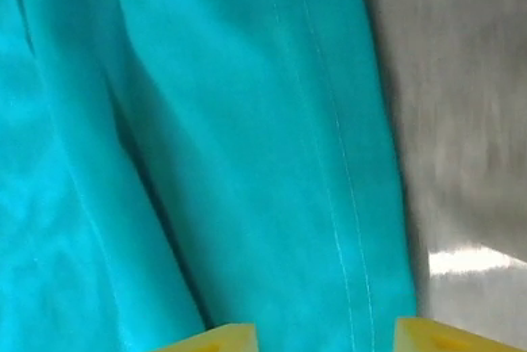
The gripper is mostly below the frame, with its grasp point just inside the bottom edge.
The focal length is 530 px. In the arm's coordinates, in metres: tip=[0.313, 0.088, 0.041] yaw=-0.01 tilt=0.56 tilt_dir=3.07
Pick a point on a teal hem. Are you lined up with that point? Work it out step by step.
Teal hem: at (319, 226)
Where the gripper would land: (390, 266)
Offset right in the picture ≈ -0.017 m
Offset up in the picture ≈ 0.006 m
Picture right, in the arm's axes = (cos(yaw), sin(yaw)) = (cos(-0.01), sin(-0.01)) = (1.000, -0.010)
Picture up, in the arm's axes = (-sin(yaw), cos(yaw)) = (0.010, 1.000)
Move = offset right × picture right + offset up × picture up = -0.017 × (1.000, -0.010) + 0.006 × (0.010, 1.000) = (-0.017, 0.006) m
Target = tip + move = (0.313, 0.088) + (-0.017, 0.006) = (0.296, 0.094) m
Distance to move = √((-0.017)² + 0.006²) = 0.018 m
Lined up (within 0.02 m)? 0.018 < 0.02, so yes
